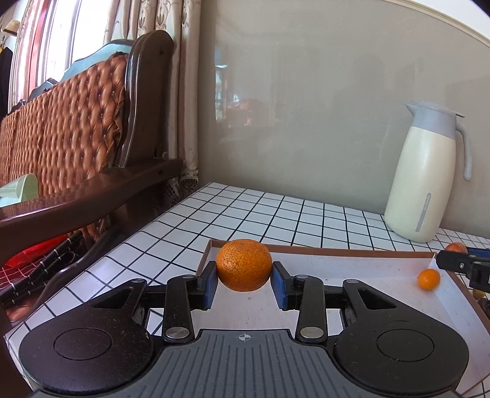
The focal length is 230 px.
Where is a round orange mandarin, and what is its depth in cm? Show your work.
Pixel: (244, 264)
Endpoints: (241, 238), (247, 291)
Size in pixels = sqrt((247 - 241)^2 + (291 - 238)^2) = 53 px
Actual size: about 3.4 cm
Distance from the camera = focal length * actual size / size in pixels = 230 * 3.4 / 53 = 14.8 cm
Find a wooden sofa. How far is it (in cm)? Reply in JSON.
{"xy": [76, 128], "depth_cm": 46.2}
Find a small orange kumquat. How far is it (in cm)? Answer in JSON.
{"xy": [428, 278], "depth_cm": 23.7}
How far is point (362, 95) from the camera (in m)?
0.43
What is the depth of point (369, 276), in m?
0.27
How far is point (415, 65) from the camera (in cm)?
34.2
